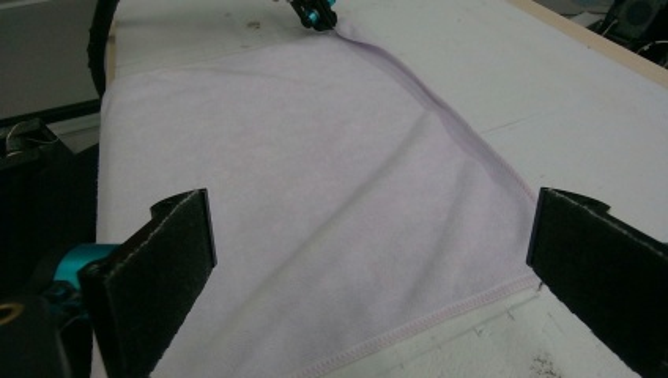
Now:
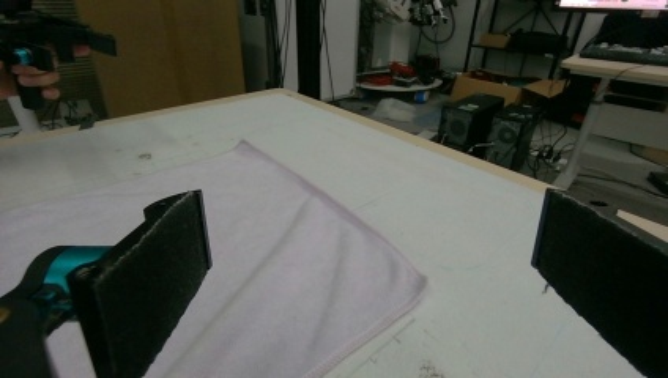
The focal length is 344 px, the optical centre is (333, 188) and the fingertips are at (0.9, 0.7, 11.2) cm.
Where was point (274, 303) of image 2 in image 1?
[375, 235]
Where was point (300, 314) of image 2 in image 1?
[401, 254]
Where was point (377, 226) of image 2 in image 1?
[511, 159]
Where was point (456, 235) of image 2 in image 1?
[618, 193]
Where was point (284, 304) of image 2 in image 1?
[385, 239]
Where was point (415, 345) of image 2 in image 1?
[532, 328]
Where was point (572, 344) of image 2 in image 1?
out of view
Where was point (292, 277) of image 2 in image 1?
[397, 208]
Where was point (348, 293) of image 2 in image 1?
[462, 243]
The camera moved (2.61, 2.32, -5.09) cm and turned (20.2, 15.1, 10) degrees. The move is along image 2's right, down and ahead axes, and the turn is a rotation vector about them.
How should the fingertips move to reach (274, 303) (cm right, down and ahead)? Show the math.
In image 1: (375, 235)
Lens distortion: small
With the camera's turn undone = (375, 235) rotated by (-20.2, -15.1, -10) degrees = (303, 370)
Parallax in y = 370 - 303 = 67 px
Pixels from centre = 370 - 188 = 182 px
Depth = (focal length · move down - pixels from centre · move ahead) / parallax = (344 · 2.32 - 182 · (-5.09)) / 67 = (798.08 - (-926.38)) / 67 = 1724.46 / 67 = 25.7 cm
Right of the camera = (x - centre x) · depth / focal length = (274 - 333) · 25.7 / 344 = -4.4 cm
Down from the camera = (y - centre y) · depth / focal length = (303 - 188) · 25.7 / 344 = 8.6 cm
From the fingertips = (right, down, depth) - fingertips = (-4.4, 8.6, 25.7) - (0.9, 0.7, 11.2) = (-5.3, 7.9, 14.5) cm
Would closing now pinch that exact spot? no
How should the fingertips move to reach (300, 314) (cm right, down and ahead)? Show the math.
In image 1: (401, 254)
Lens distortion: small
With the camera's turn undone = (401, 254) rotated by (-20.2, -15.1, -10) degrees = (335, 385)
Parallax in y = 385 - 314 = 71 px
Pixels from centre = 385 - 188 = 197 px
Depth = (focal length · move down - pixels from centre · move ahead) / parallax = (344 · 2.32 - 197 · (-5.09)) / 71 = (798.08 - (-1002.73)) / 71 = 1800.81 / 71 = 25.4 cm
Right of the camera = (x - centre x) · depth / focal length = (300 - 333) · 25.4 / 344 = -2.4 cm
Down from the camera = (y - centre y) · depth / focal length = (314 - 188) · 25.4 / 344 = 9.3 cm
From the fingertips = (right, down, depth) - fingertips = (-2.4, 9.3, 25.4) - (0.9, 0.7, 11.2) = (-3.3, 8.6, 14.2) cm
Would closing now pinch that exact spot? no
